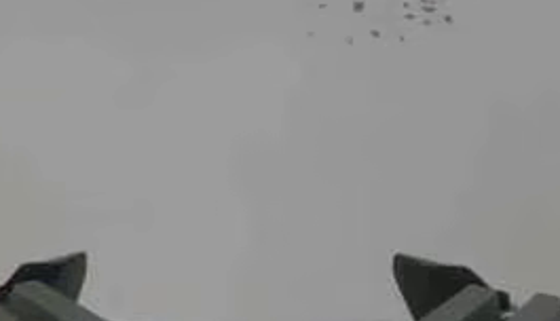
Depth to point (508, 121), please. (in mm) 460
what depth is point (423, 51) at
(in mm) 515
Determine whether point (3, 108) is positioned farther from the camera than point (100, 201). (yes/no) Yes.
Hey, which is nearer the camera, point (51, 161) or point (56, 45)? point (51, 161)
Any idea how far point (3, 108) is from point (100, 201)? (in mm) 118
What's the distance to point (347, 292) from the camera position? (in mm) 355
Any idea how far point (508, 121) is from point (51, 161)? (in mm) 287
